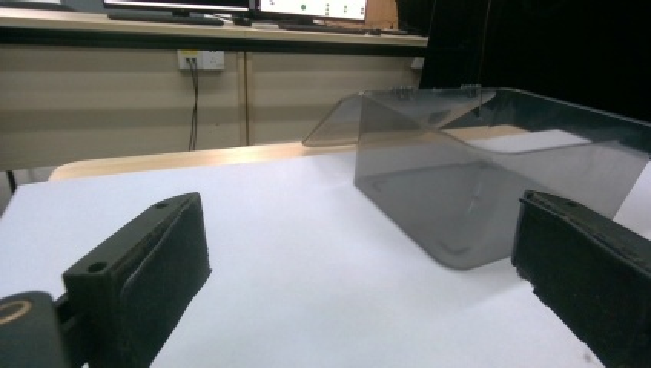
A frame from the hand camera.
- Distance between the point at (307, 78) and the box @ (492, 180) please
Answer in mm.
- 1423 mm
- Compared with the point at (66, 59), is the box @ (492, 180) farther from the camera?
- nope
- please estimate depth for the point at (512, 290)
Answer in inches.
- 9.4 in
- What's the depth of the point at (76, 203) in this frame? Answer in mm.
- 291 mm
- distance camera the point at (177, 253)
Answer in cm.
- 7.7 cm
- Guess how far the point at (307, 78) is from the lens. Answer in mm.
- 1543 mm
